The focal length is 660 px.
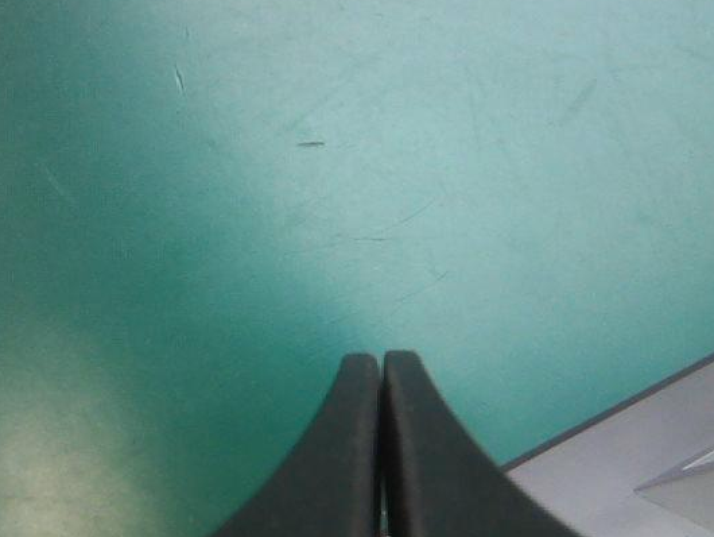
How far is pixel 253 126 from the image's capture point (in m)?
0.234

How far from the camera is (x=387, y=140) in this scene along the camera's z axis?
0.236 metres

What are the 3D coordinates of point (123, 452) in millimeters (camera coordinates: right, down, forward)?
(-75, 59, 224)

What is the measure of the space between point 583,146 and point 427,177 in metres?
0.059

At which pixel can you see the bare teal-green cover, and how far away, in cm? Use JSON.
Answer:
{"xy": [354, 139], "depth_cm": 23.5}

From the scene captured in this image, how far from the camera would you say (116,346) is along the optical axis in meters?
0.226

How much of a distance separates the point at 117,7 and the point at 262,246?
99 mm

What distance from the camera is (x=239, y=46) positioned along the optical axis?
0.235m

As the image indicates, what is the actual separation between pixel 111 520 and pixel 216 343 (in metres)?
0.063

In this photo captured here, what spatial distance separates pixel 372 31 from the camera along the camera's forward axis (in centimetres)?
23.8

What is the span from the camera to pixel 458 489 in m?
0.076

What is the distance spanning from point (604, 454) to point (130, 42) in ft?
0.713

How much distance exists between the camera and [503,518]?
7.0 cm

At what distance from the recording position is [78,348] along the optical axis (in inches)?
8.87

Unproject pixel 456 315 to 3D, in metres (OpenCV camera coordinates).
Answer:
(0.035, 0.016, 0.233)
